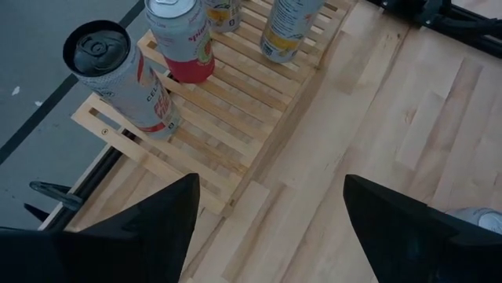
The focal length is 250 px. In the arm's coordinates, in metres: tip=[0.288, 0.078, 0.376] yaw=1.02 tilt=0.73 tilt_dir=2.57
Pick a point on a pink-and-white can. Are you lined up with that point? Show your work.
Pink-and-white can: pixel (182, 39)
Going straight down, the gripper lands at: (255, 231)
Error right in the picture ≈ -0.086 m
Error up in the picture ≈ 0.190 m
Picture right, in the arm's axes = (cos(yaw), sin(yaw)) = (cos(1.02), sin(1.02)) = (0.523, 0.852)
Picture up, in the arm's axes = (-sin(yaw), cos(yaw)) = (-0.852, 0.523)
Move = error right * picture right + error up * picture up = -0.086 * (0.523, 0.852) + 0.190 * (-0.852, 0.523) = (-0.207, 0.026) m
Target = tip + move = (0.288, 0.078) + (-0.207, 0.026) = (0.081, 0.104) m
Length of the move = sqrt((-0.207)^2 + 0.026^2) = 0.209 m
Lined up (within 0.02 m)? 0.209 >= 0.02, so no
